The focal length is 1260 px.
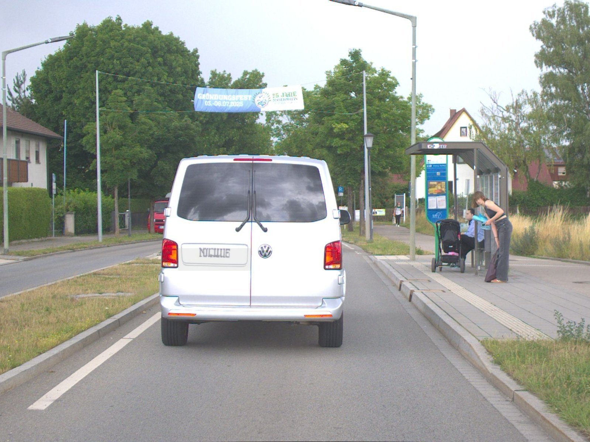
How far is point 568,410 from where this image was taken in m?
8.39

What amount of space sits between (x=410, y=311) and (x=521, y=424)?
9.47m

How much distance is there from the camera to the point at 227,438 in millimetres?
8118

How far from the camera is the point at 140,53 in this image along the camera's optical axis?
77.1 m

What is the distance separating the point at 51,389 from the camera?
1013 centimetres

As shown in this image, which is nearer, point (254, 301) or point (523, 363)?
point (523, 363)

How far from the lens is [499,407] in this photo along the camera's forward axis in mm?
9429

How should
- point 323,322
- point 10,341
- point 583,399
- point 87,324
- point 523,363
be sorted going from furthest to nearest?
point 87,324, point 10,341, point 323,322, point 523,363, point 583,399

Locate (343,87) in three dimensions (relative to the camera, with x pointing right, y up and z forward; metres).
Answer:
(2.13, 5.86, 55.64)

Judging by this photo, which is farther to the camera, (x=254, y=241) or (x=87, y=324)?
(x=87, y=324)

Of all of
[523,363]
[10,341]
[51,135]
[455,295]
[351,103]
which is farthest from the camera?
[51,135]

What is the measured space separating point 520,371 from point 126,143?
4508 cm

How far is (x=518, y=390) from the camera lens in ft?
31.9

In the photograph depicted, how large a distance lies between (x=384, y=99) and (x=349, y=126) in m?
2.37

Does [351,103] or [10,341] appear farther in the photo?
[351,103]

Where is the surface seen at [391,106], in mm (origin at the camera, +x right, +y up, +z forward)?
(4258, 5012, 55648)

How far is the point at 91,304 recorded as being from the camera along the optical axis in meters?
17.8

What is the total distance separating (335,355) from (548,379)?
2.82 metres

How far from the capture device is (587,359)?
1094cm

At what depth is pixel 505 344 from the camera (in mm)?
11799

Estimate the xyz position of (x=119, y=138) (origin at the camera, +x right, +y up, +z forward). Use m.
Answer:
(-7.51, 3.50, 54.11)

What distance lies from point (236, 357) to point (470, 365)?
226cm

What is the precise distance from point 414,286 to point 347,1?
11403 mm
